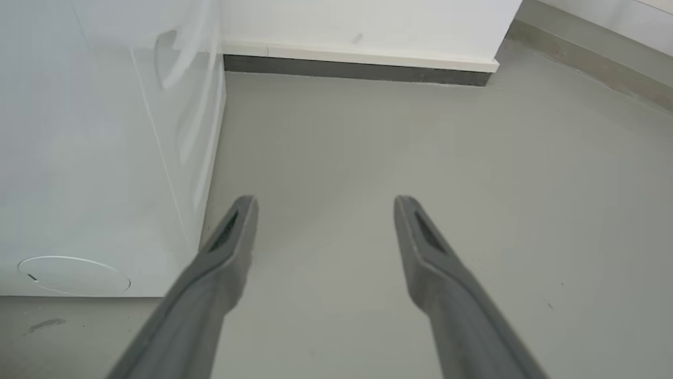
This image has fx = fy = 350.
[INFO] Distance (the dark skirting at pixel (357, 70), the spot at pixel (168, 239)) (centimeters): 67.2
[INFO] larger camera distance the dark skirting at pixel (357, 70) or the spot at pixel (589, 308): dark skirting at pixel (357, 70)
[INFO] Euclidean distance the spot at pixel (575, 373) to the spot at pixel (224, 268) (centimeters): 57.9
[INFO] d_depth(the spot at pixel (168, 239), the spot at pixel (224, 268)) (centimeters): 27.0
[INFO] depth to the spot at pixel (150, 215) (centimeters): 30.4
[INFO] the spot at pixel (575, 373) z distance from camera (centimeters): 47.7
[INFO] the spot at pixel (552, 48) to the spot at pixel (589, 308) dist (centimeters): 92.2
[INFO] lens-to-spot at pixel (352, 215) distance (centimeters): 60.7
